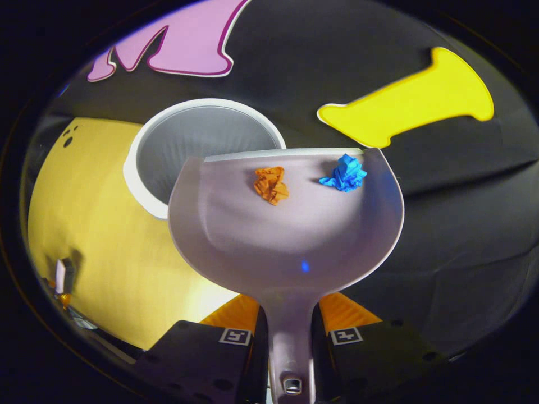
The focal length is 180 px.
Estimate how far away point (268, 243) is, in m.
0.158
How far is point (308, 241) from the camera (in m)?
0.160
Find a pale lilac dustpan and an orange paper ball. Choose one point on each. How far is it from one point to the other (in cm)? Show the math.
Pale lilac dustpan: at (287, 235), depth ≈ 16.2 cm
Orange paper ball: at (270, 184), depth ≈ 16.6 cm
Gap in the image plane ≈ 5.6 cm
Depth gap = 16.6 - 16.2 = 0.4 cm
Total distance = √(gap in the image plane² + depth gap²) = √(5.6² + 0.4²) = 5.6 cm
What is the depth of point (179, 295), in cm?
32.5
